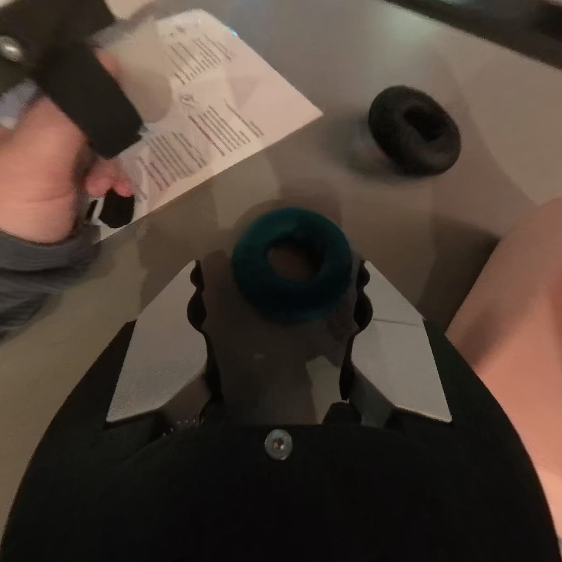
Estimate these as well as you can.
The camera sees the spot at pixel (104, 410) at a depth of 2.4 in.
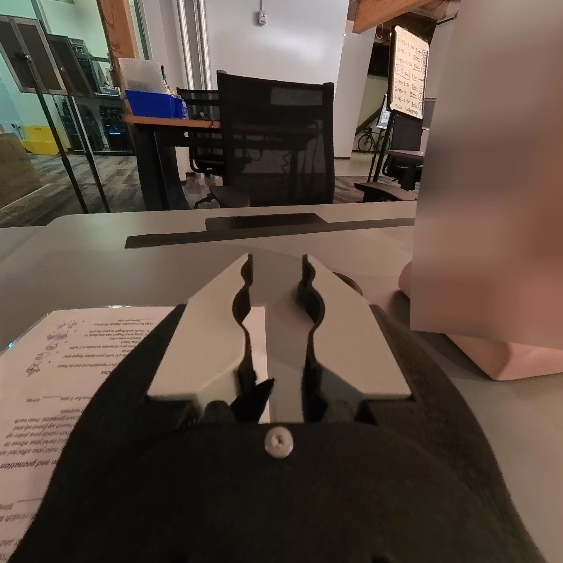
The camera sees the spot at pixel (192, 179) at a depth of 153.2 in.
